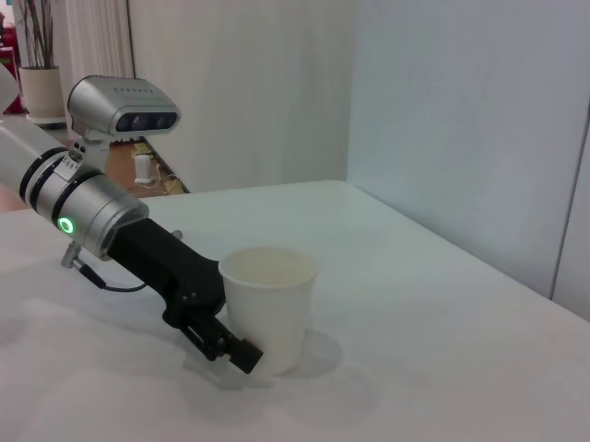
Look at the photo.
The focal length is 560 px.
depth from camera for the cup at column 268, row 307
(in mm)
About 371 mm.
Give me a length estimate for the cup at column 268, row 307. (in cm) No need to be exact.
About 9 cm.
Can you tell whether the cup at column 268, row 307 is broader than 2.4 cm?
Yes.
